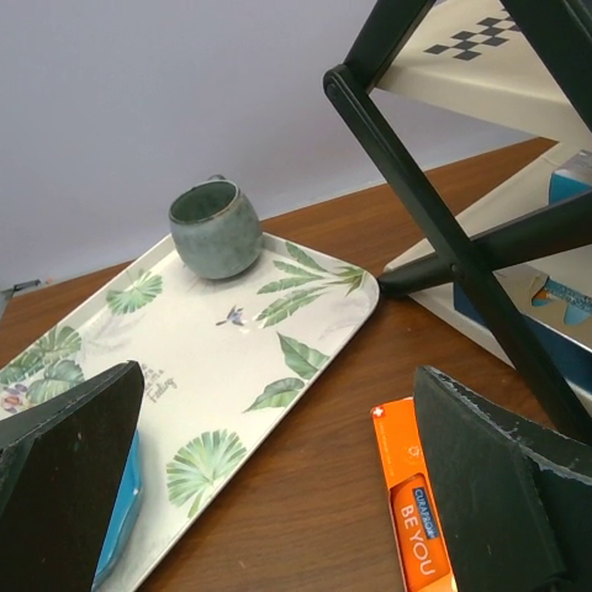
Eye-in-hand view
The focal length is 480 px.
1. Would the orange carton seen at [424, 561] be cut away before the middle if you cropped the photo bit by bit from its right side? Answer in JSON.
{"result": "yes"}
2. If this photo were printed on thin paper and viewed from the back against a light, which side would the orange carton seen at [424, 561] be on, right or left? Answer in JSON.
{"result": "left"}
